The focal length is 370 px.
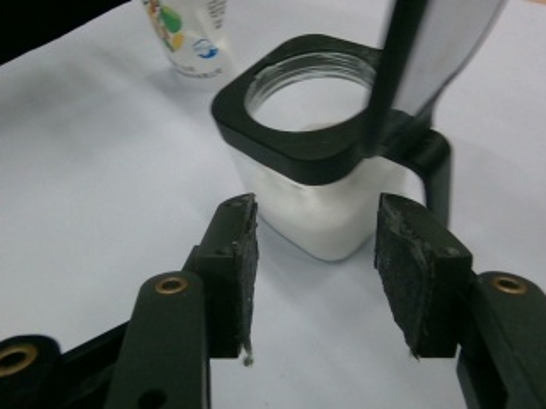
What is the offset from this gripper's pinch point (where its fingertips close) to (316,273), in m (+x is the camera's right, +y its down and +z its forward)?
(0.009, 0.030, 0.081)

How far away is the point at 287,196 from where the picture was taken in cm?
16.2

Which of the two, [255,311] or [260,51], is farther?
[260,51]

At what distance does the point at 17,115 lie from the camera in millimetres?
365

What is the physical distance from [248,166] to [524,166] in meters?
0.159

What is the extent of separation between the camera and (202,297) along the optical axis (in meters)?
0.068

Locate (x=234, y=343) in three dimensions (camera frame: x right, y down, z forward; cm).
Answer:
(-0.8, 2.9, 7.7)

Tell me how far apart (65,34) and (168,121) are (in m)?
0.277

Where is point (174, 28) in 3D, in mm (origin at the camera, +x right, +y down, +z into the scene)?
(-71, -128, 271)

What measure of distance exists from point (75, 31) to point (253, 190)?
419mm

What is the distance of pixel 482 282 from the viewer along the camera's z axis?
0.224ft

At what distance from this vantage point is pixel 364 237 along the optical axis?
0.617 feet

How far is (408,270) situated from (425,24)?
0.166 feet

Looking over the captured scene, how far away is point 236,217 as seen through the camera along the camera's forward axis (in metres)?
0.091

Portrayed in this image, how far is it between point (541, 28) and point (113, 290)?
0.362 metres

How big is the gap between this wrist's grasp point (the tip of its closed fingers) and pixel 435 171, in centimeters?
5.4

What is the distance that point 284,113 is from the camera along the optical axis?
192 millimetres

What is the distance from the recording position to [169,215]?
24.1 centimetres

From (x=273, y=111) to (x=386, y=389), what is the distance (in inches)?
5.42

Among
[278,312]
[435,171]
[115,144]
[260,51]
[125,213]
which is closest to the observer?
[435,171]

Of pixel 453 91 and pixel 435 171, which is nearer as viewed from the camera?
pixel 435 171

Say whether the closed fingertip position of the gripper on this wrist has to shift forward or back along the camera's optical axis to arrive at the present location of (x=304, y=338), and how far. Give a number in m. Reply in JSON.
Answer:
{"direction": "forward", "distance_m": 0.062}

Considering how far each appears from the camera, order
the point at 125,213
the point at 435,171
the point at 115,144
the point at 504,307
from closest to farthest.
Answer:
the point at 504,307 < the point at 435,171 < the point at 125,213 < the point at 115,144

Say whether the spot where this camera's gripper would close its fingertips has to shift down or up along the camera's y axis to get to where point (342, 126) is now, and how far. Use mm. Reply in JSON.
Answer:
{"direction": "up", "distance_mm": 36}

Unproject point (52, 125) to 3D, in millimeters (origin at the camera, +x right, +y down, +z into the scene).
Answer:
(-199, -72, 340)

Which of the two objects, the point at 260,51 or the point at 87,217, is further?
the point at 260,51

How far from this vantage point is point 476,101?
0.806 ft
